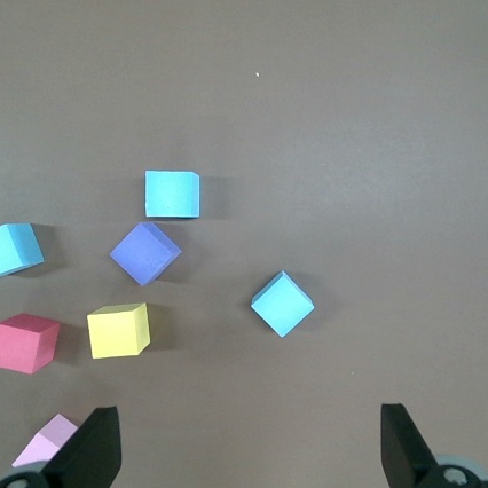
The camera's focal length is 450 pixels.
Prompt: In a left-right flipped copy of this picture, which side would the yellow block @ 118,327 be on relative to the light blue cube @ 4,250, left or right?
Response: left

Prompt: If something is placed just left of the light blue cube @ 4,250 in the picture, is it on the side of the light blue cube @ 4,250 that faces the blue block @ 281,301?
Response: no

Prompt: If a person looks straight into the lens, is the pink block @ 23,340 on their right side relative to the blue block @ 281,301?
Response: yes

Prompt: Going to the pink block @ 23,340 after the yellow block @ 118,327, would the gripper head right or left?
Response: left

